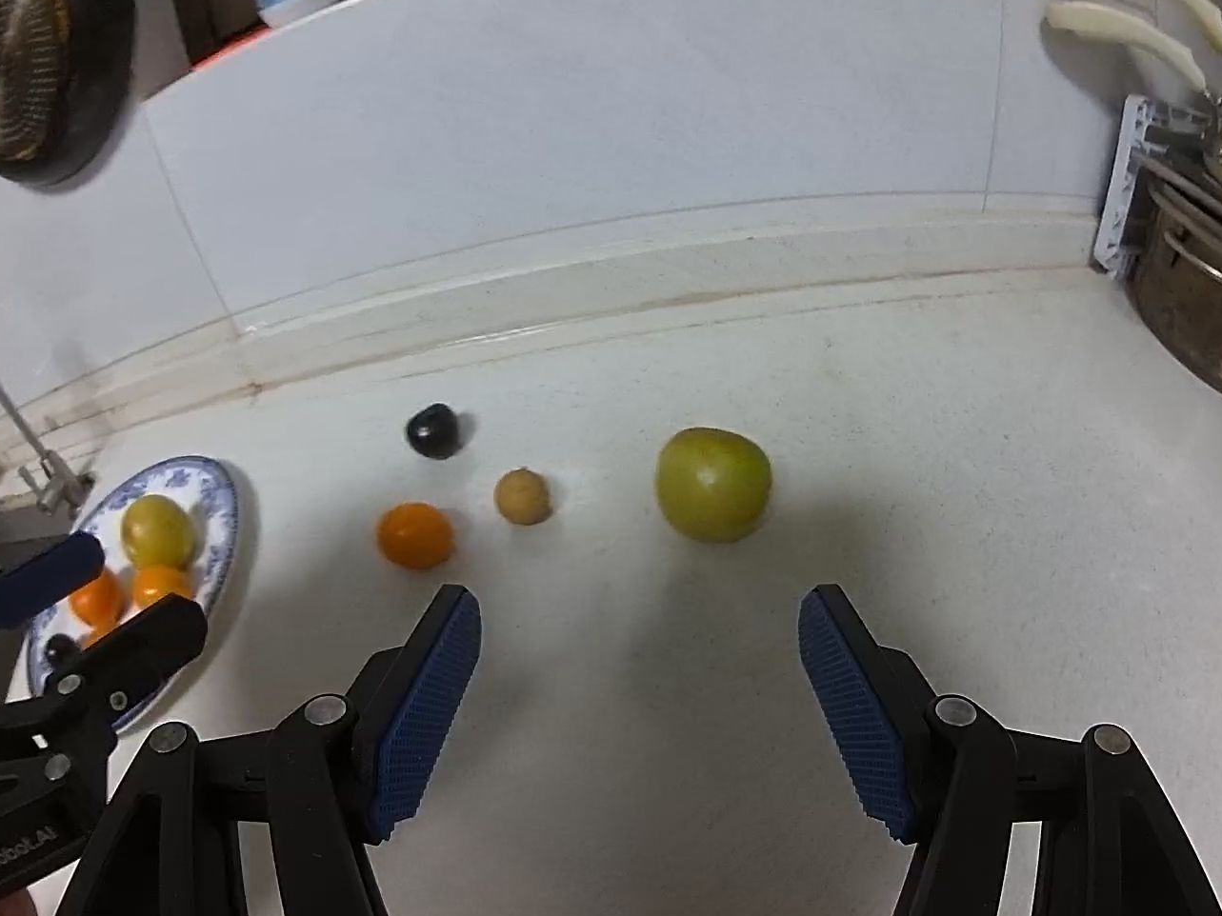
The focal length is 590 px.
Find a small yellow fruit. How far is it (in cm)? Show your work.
Pixel: (522, 494)
Endpoints: (515, 470), (529, 525)
Apparent size = √((529 - 515)² + (525 - 470)²) = 57 px
Physical size ≈ 2.6 cm
Depth = focal length · physical size / apparent size = 590 · 2.6 / 57 = 26.9 cm
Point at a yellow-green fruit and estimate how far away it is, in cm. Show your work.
Pixel: (712, 472)
Endpoints: (656, 479), (769, 492)
Apparent size = √((769 - 656)² + (492 - 479)²) = 114 px
Physical size ≈ 4.6 cm
Depth = focal length · physical size / apparent size = 590 · 4.6 / 114 = 23.8 cm
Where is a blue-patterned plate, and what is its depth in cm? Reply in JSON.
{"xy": [193, 482], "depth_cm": 31.0}
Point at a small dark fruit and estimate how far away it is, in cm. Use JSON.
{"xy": [431, 429], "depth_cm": 29.9}
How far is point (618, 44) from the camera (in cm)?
28.3
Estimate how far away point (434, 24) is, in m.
0.259
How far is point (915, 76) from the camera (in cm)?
30.1
